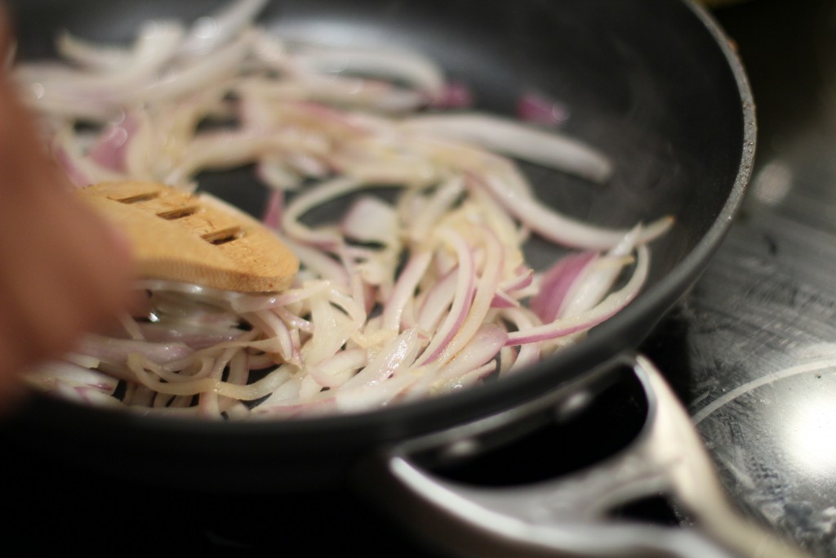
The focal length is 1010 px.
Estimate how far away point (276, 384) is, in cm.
33.0
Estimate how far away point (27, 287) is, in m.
0.233
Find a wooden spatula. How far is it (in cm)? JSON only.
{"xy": [195, 237], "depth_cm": 32.3}
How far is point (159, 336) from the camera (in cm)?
33.7
